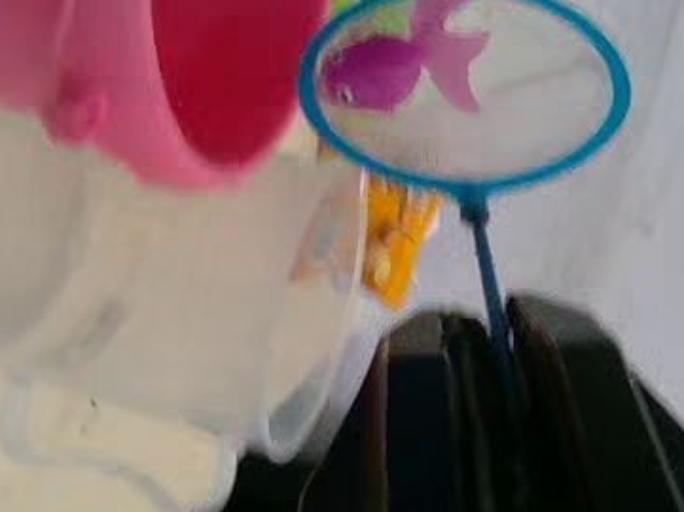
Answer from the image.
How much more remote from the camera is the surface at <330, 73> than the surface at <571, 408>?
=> 4.4 in
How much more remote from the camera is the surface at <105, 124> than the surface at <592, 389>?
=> 3.3 in
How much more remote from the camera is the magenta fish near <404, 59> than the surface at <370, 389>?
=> 4.2 in
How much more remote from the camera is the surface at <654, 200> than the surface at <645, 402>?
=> 23.9 in
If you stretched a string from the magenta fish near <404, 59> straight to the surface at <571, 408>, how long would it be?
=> 5.1 in
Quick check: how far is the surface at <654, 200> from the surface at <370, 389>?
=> 26.3 in
